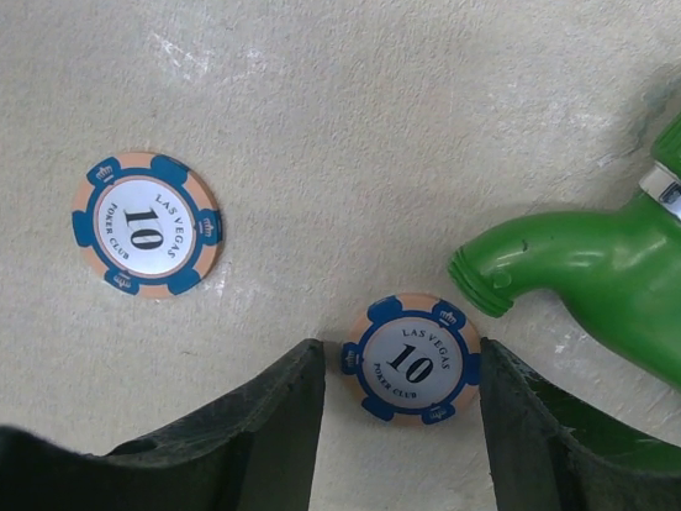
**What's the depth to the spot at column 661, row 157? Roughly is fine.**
The range from the camera to the spot at column 661, row 157 is 108 millimetres.

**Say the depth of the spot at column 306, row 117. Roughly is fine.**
Along the camera's viewing axis, the spot at column 306, row 117 is 140 millimetres out.

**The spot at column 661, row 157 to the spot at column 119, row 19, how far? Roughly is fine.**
The 3D distance between the spot at column 661, row 157 and the spot at column 119, row 19 comes to 133 millimetres.

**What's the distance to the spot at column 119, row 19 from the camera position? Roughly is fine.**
The camera sees the spot at column 119, row 19 at a depth of 141 millimetres.

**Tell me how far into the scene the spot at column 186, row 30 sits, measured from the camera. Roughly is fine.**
By my estimate, the spot at column 186, row 30 is 139 millimetres from the camera.

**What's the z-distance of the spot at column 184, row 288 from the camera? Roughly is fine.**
Relative to the camera, the spot at column 184, row 288 sits at a depth of 154 millimetres.

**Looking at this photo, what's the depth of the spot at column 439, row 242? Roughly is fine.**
The spot at column 439, row 242 is at a depth of 142 millimetres.

